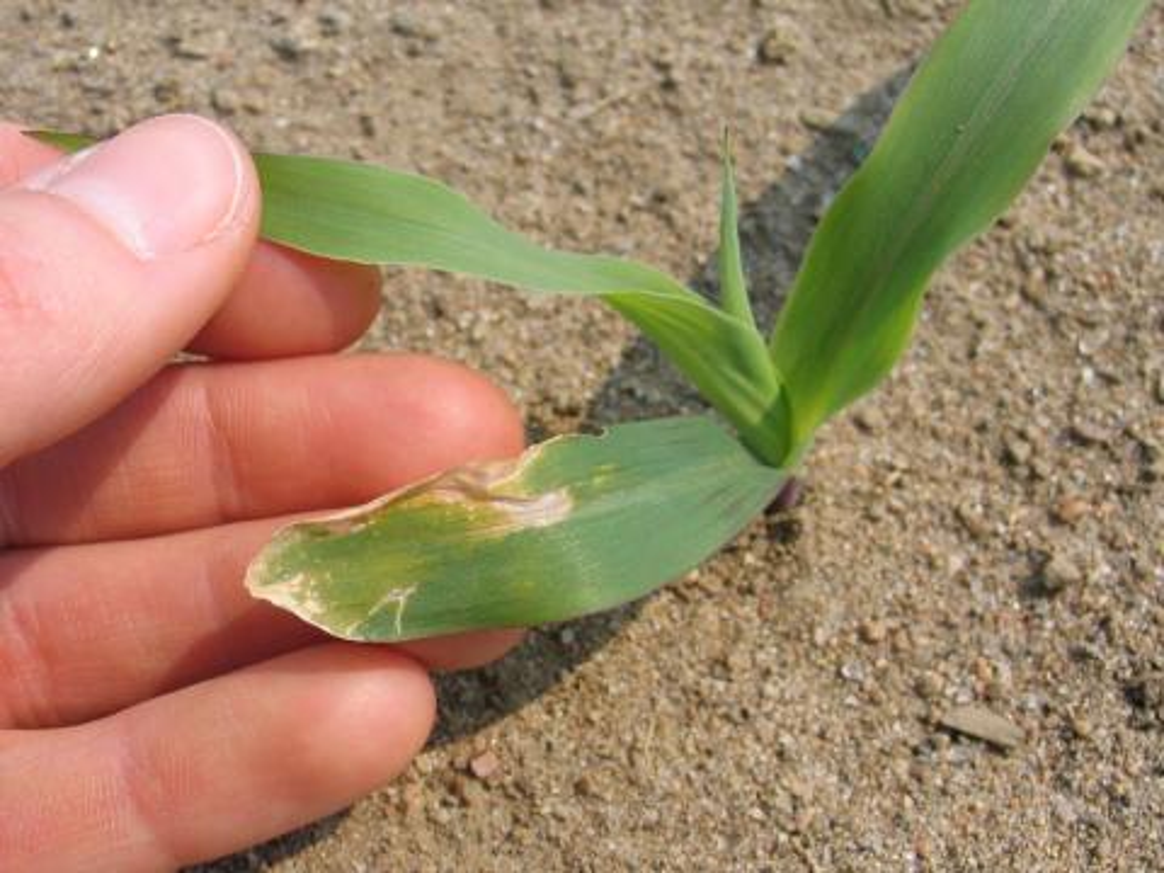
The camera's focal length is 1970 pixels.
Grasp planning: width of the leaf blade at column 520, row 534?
About 1.5 cm.
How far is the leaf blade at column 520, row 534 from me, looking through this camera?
About 18.1 cm.
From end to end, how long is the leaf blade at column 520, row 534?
About 5.0 cm.
